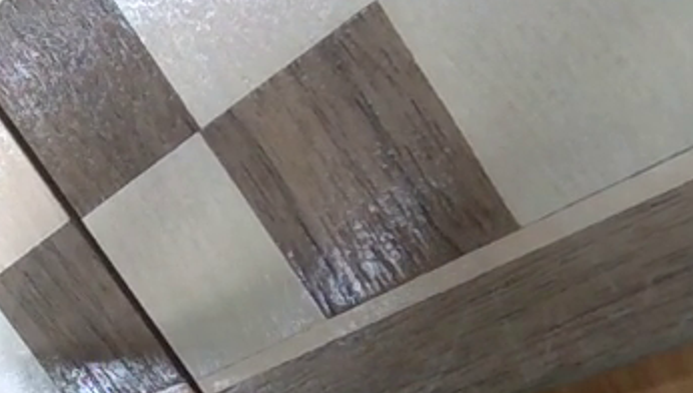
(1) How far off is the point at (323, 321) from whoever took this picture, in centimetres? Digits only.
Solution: 11.8
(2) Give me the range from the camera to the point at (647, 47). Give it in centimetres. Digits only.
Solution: 9.2
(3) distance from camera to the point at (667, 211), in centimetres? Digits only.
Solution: 9.7
